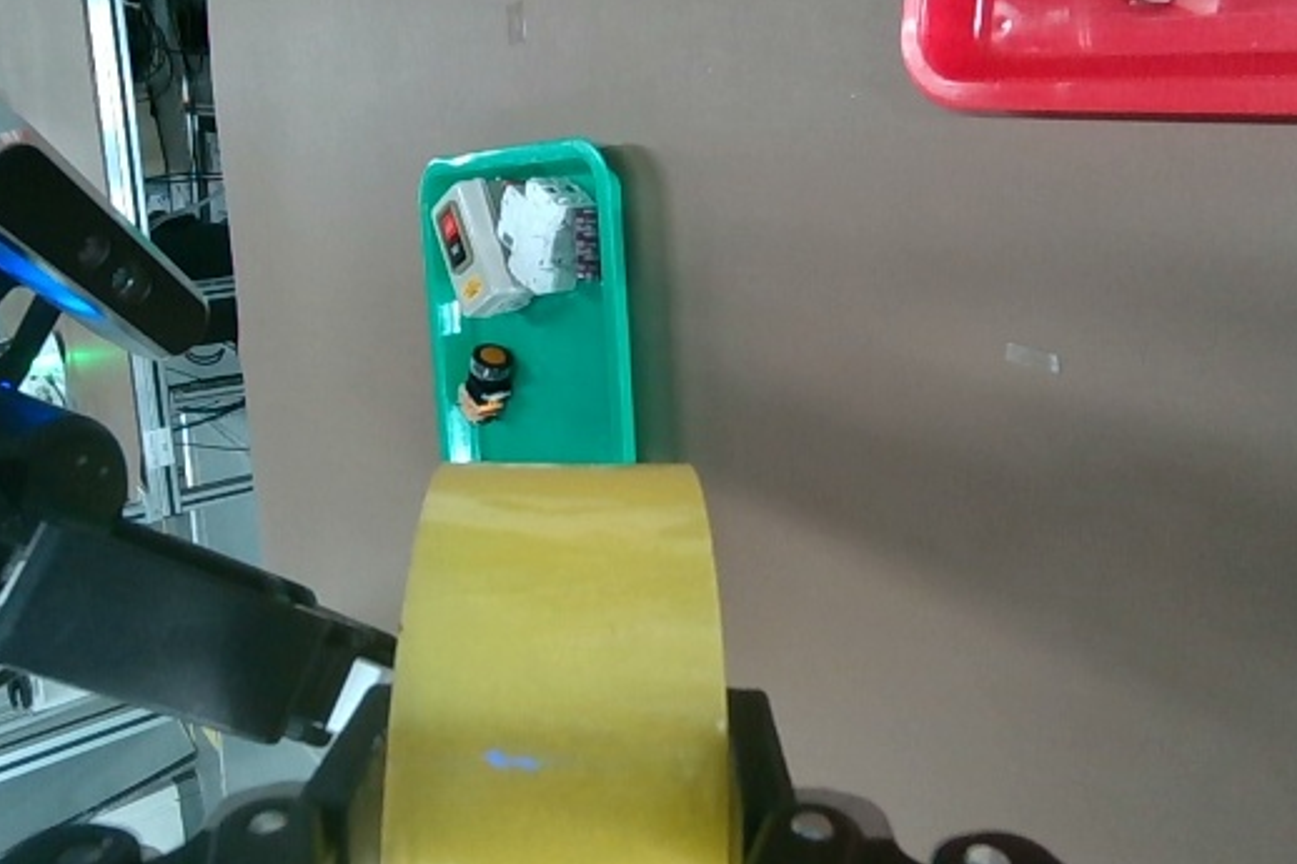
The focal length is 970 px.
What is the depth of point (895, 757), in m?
0.589
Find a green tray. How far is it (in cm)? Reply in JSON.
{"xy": [567, 416], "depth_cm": 78.3}
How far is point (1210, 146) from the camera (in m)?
0.403
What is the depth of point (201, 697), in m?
0.215
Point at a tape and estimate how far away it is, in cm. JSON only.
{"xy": [557, 855], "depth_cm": 13.3}
